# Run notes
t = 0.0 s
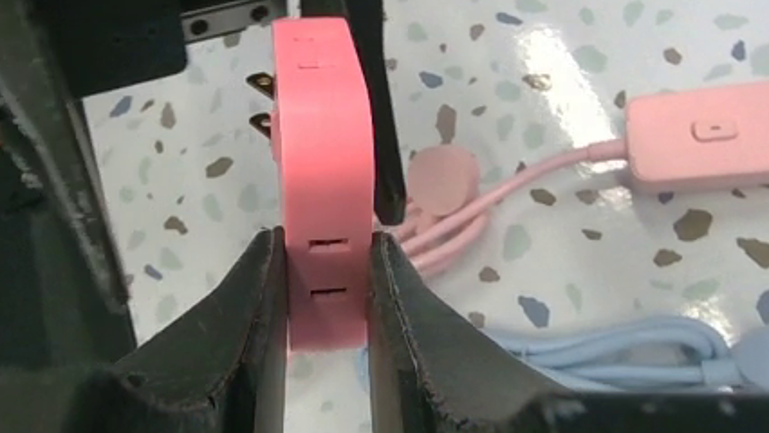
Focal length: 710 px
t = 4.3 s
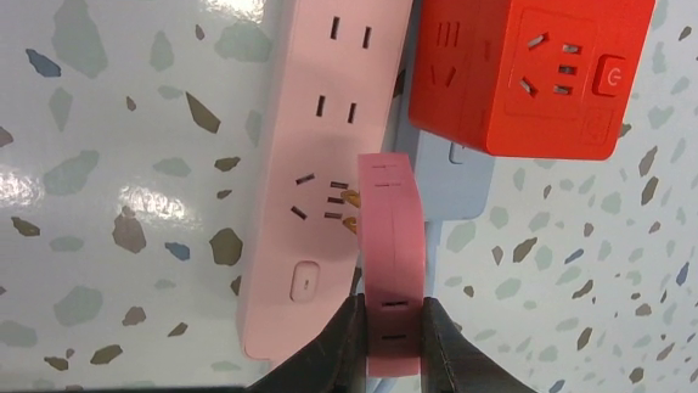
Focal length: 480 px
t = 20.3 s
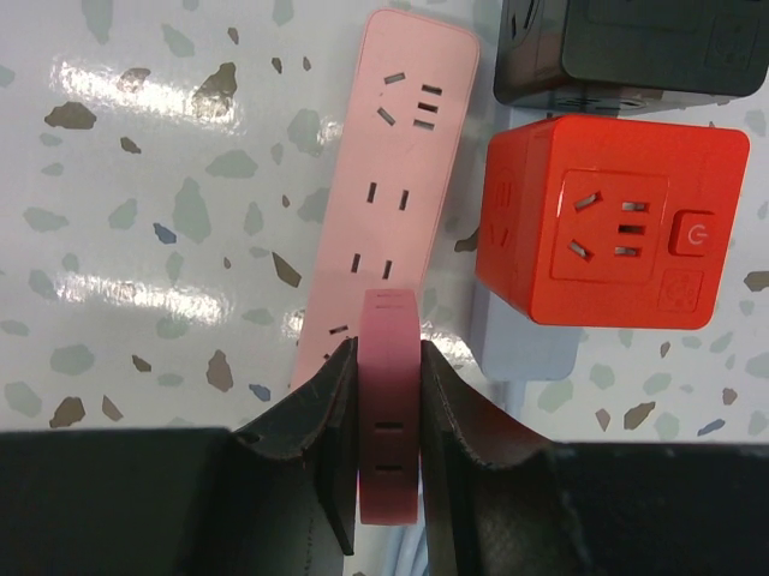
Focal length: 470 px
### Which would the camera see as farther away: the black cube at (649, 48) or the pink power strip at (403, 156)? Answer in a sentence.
The pink power strip is the farther one.

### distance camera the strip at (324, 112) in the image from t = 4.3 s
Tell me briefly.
Looks like 18.1 cm.

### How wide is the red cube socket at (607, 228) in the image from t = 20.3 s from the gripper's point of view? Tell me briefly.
Best guess: 7.9 cm.

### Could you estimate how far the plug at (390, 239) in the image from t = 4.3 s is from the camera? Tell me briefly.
Looks like 12.5 cm.

